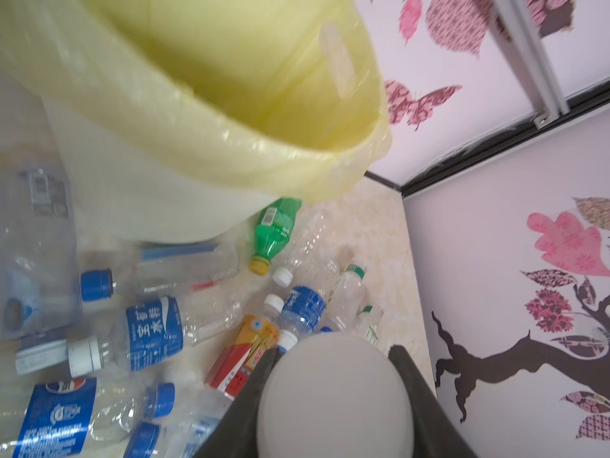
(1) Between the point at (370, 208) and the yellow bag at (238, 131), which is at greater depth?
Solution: The point at (370, 208).
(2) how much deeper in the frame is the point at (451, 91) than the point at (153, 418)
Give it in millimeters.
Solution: 223 mm.
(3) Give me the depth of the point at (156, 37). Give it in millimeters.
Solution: 314 mm.
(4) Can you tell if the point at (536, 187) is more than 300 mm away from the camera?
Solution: Yes.
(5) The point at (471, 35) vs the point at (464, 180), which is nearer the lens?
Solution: The point at (471, 35).
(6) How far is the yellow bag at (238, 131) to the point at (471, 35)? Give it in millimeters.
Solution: 507 mm.
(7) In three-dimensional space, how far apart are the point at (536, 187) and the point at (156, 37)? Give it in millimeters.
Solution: 788 mm.
